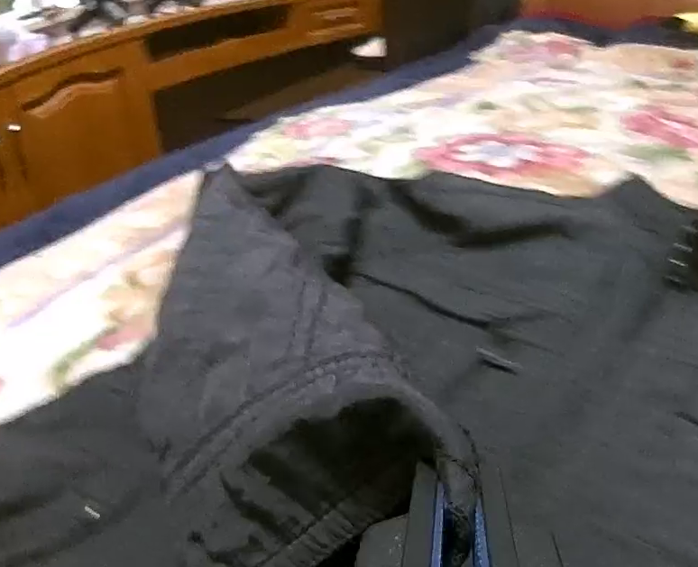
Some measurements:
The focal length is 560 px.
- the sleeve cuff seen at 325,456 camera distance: 121 millimetres.
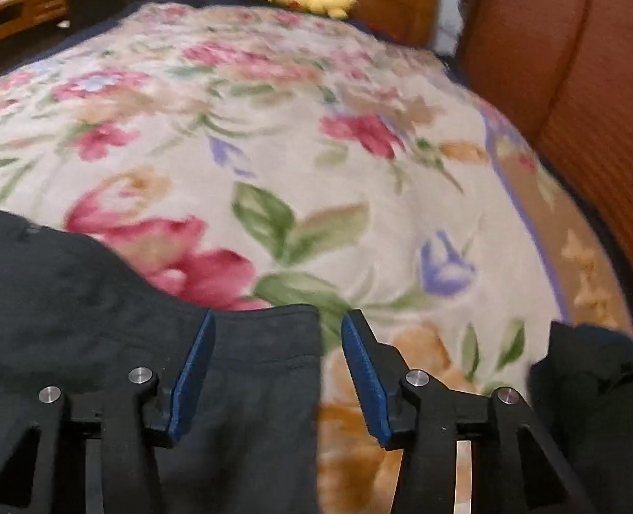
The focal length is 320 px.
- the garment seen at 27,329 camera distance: 127 millimetres.
